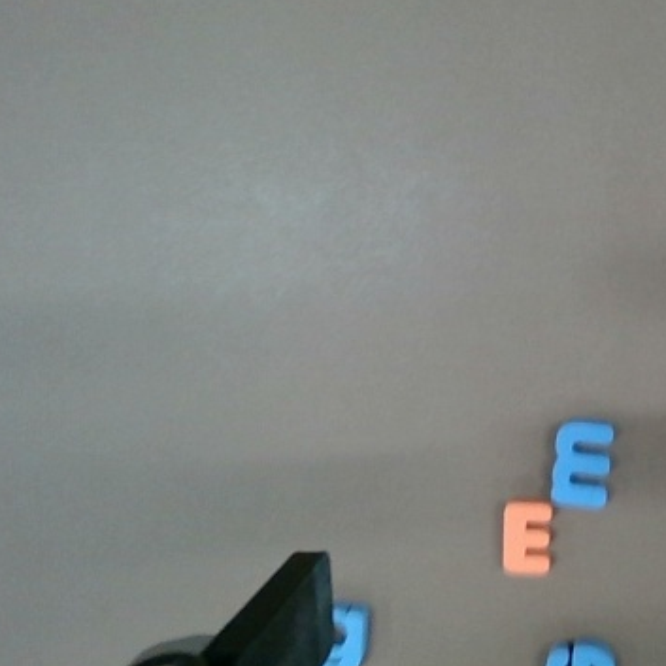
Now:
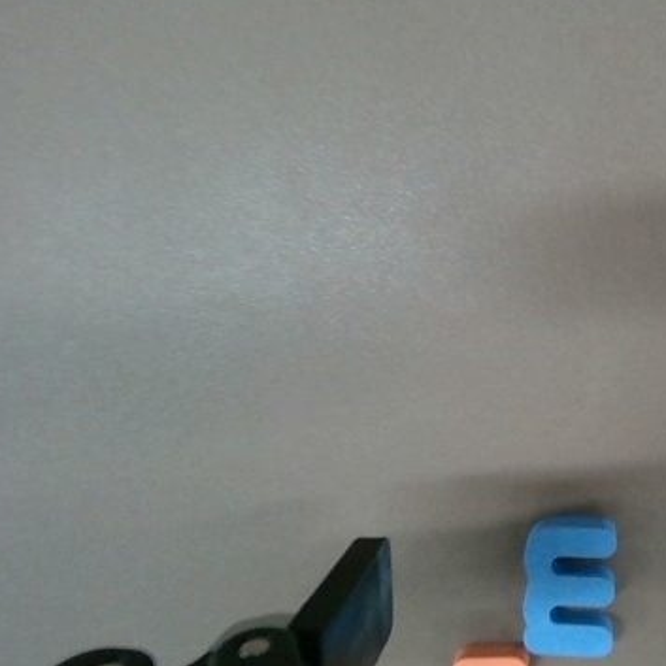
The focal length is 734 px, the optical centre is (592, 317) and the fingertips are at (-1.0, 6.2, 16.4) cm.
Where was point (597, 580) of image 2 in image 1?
[600, 460]
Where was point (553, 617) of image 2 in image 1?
[572, 482]
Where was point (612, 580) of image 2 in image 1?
[610, 459]
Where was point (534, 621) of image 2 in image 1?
[559, 485]
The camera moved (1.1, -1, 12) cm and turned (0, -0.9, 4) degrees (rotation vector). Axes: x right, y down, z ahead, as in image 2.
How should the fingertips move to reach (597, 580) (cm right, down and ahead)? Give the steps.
Match in image 1: (600, 460)
Lens distortion: small
Corrected for the turn = (600, 460) rotated by (0, 0.9, -4) degrees = (621, 459)
Disparity in y = 459 - 580 = -121 px
Pixels from centre = 459 - 317 = 142 px
Depth = (focal length * move down - pixels from centre * move ahead) / disparity = (734 * (-1) - 142 * 12) / (-121) = (-734 - 1704) / (-121) = -2438 / (-121) = 20.1 cm
Right of the camera = (x - centre x) * depth / focal length = (597 - 592) * 20.1 / 734 = 0.1 cm
Down from the camera = (y - centre y) * depth / focal length = (580 - 317) * 20.1 / 734 = 7.2 cm
From the fingertips = (right, down, depth) - fingertips = (0.1, 7.2, 20.1) - (-1.0, 6.2, 16.4) = (1.1, 1.0, 3.7) cm
Would closing now pinch that exact spot? no
